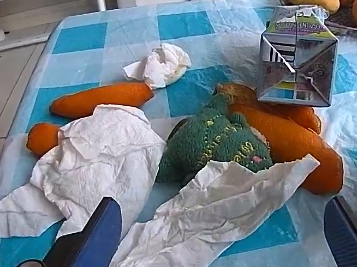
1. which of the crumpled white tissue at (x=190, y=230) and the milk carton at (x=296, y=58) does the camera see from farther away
The milk carton
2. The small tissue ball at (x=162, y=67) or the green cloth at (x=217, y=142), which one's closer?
The green cloth
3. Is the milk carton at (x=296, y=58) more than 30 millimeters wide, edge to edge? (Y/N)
Y
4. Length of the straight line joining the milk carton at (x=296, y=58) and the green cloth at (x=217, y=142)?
0.065 meters
